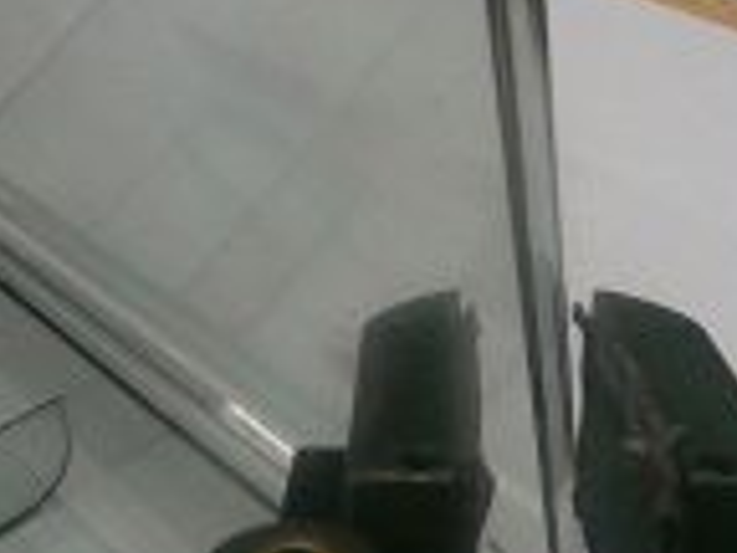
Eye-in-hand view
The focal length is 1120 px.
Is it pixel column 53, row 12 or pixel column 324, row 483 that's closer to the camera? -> pixel column 324, row 483
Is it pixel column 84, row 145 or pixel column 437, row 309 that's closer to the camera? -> pixel column 437, row 309
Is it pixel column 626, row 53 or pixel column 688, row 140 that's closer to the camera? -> pixel column 688, row 140
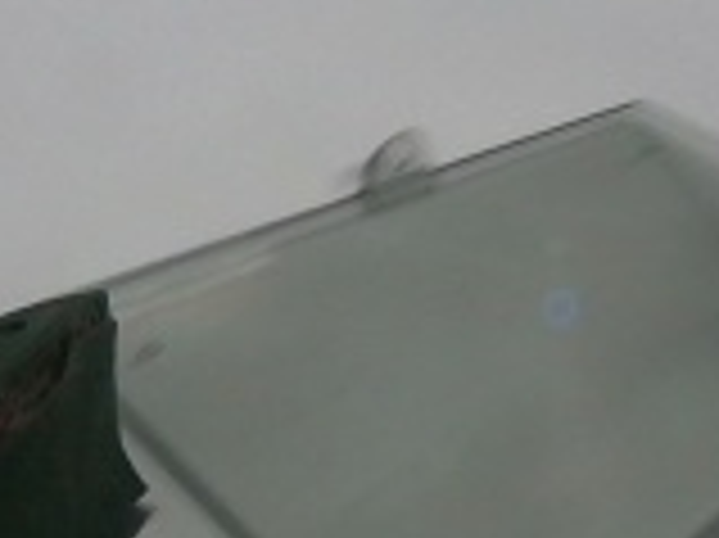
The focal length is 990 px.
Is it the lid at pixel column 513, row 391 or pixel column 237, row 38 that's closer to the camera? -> the lid at pixel column 513, row 391
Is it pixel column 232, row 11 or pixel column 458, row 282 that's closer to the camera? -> pixel column 458, row 282
